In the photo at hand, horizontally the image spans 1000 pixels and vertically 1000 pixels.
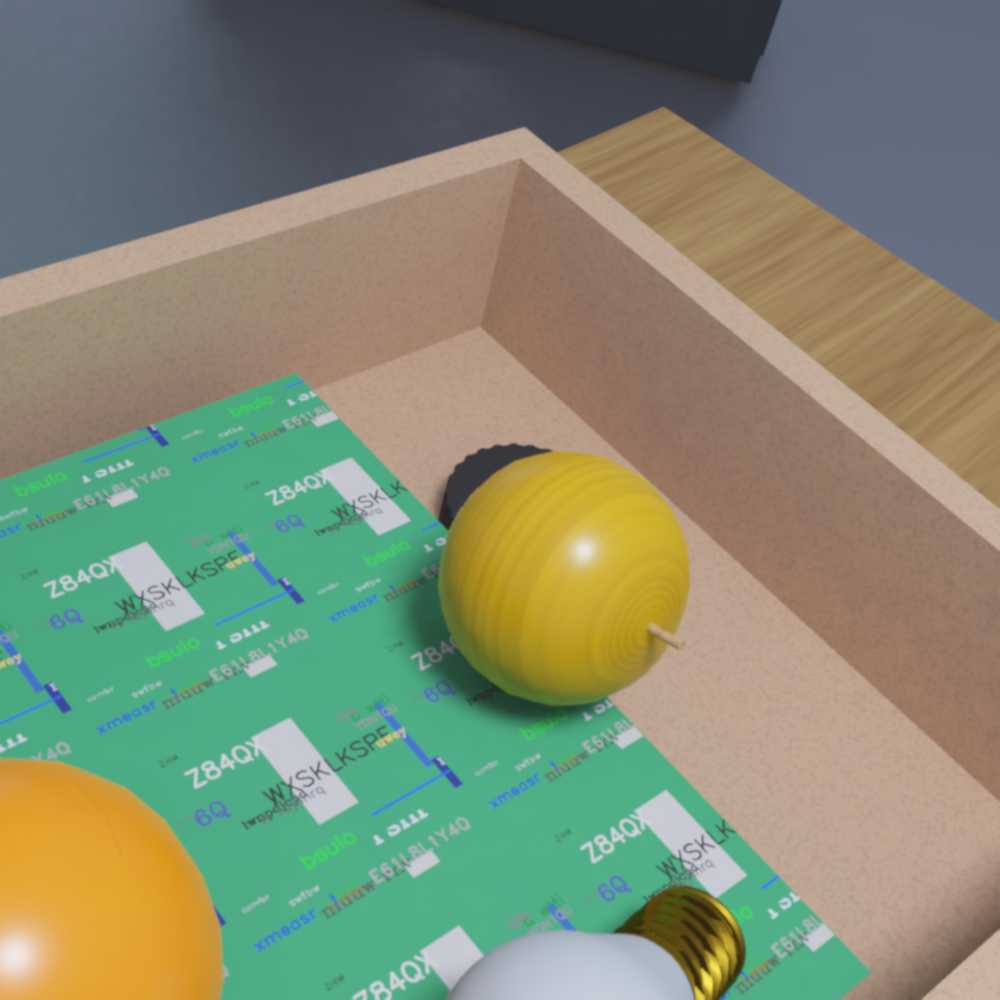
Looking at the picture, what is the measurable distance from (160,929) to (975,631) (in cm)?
25.8

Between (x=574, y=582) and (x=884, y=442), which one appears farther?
(x=884, y=442)

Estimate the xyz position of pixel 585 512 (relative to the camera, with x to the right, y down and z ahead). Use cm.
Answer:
(2.0, 0.3, 35.7)

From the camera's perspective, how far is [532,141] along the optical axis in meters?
0.512

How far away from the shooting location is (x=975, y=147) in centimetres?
202.7

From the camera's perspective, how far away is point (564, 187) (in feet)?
1.628

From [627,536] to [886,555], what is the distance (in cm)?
11.9

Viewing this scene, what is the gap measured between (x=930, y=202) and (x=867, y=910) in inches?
64.17

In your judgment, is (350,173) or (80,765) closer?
(80,765)

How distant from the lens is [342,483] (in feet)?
1.436

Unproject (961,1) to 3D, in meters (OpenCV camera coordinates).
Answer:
(0.712, -0.769, 2.350)

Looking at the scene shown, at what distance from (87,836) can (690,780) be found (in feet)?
0.687

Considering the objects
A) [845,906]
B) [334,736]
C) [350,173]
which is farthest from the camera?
[350,173]

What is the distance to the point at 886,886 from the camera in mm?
416

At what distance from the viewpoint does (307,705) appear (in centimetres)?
38.1

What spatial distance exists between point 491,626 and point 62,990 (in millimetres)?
143

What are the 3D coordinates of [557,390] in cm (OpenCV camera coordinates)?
(2.0, -3.8, 53.3)

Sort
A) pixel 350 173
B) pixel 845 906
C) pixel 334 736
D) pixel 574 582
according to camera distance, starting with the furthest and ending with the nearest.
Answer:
pixel 350 173 > pixel 845 906 > pixel 334 736 > pixel 574 582

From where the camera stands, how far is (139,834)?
0.270 m

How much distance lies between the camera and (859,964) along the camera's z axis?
1.178 feet

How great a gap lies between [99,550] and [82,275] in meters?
0.077

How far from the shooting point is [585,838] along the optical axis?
369 millimetres

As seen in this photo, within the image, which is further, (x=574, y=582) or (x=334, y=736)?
(x=334, y=736)
